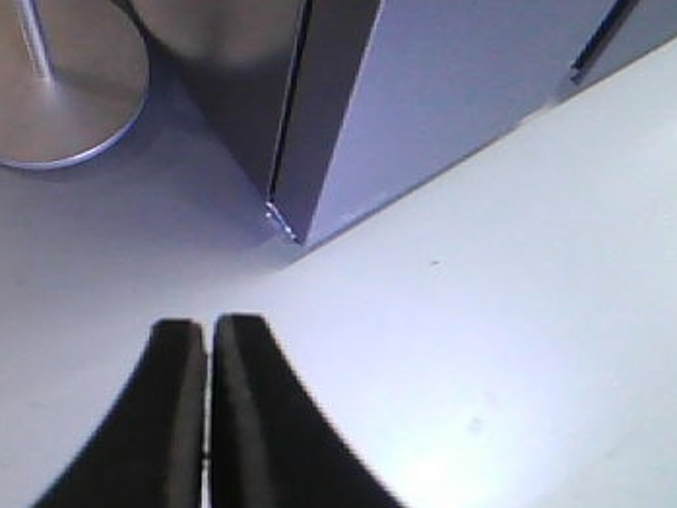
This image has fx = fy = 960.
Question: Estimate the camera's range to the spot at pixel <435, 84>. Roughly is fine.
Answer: Around 88 centimetres

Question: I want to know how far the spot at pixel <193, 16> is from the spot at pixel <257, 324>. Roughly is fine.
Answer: Around 95 centimetres

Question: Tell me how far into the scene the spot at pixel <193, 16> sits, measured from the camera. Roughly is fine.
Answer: Around 101 centimetres

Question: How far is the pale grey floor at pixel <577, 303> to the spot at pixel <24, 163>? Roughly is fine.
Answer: Around 67 centimetres

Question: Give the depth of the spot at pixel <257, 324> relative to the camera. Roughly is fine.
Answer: Around 11 centimetres

